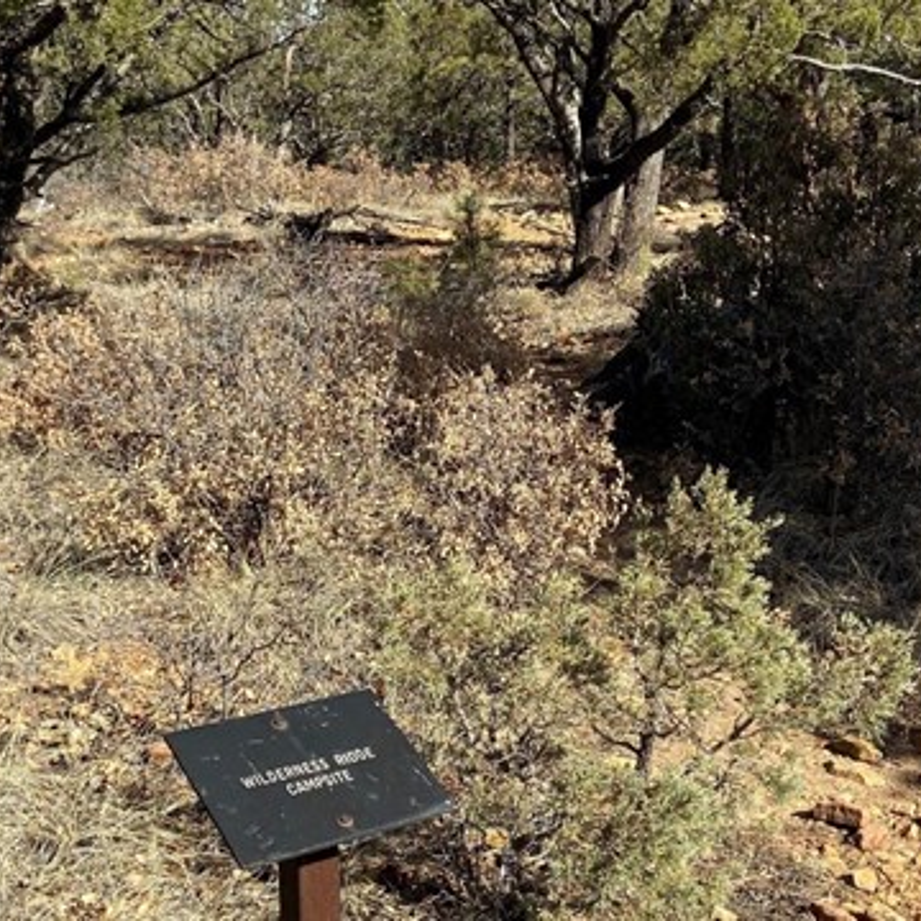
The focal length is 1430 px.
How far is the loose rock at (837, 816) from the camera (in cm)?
411.7
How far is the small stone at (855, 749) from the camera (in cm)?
451.2
